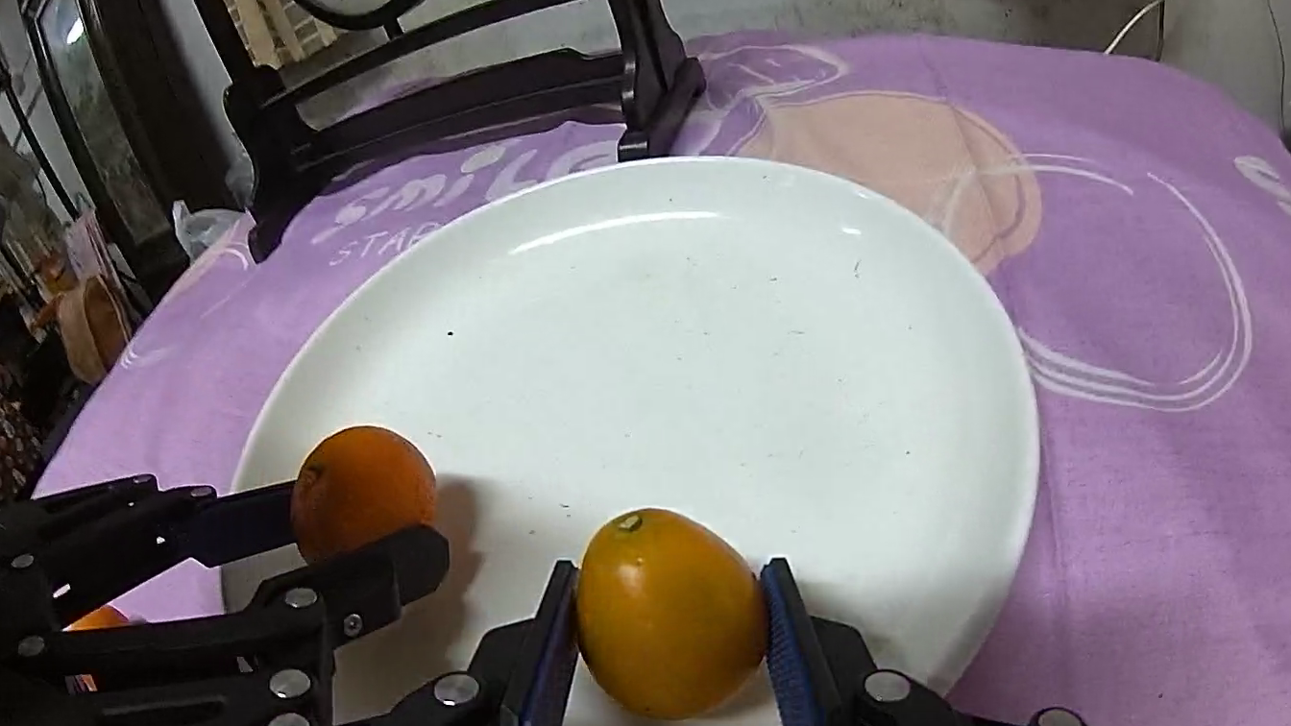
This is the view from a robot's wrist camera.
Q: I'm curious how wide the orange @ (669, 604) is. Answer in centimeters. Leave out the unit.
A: 4
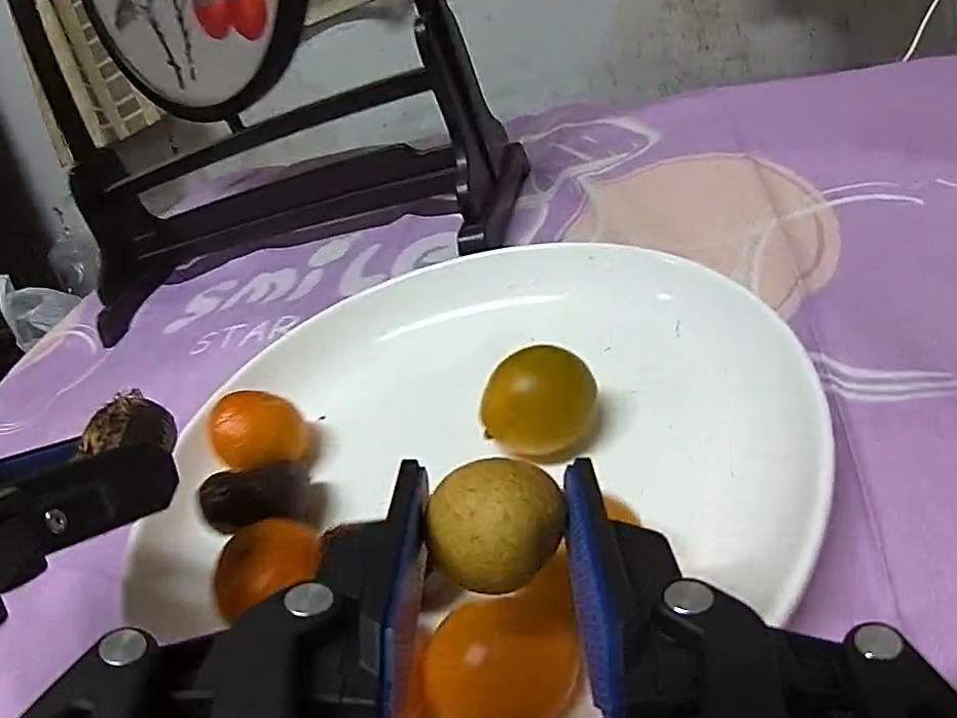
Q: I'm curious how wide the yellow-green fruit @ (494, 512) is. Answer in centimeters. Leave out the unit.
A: 2
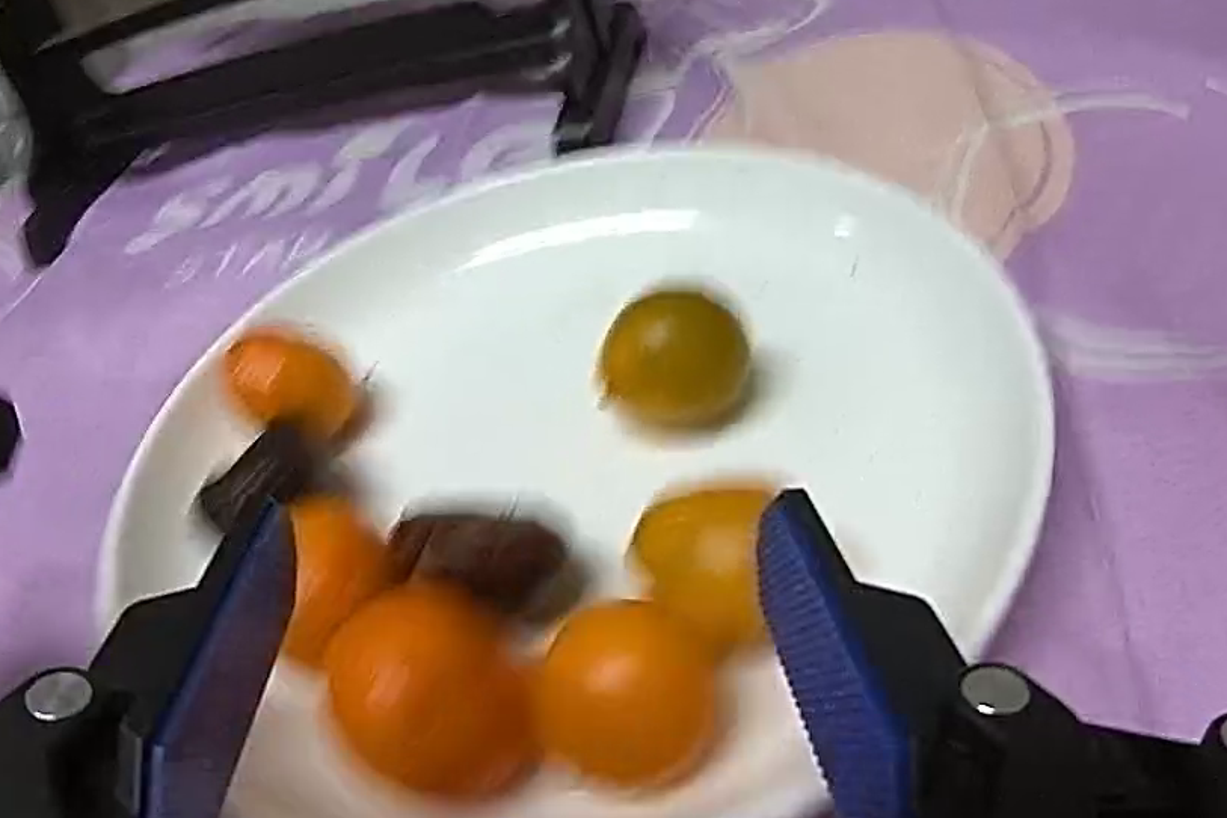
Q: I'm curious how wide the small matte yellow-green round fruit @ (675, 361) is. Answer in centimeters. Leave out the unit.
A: 4
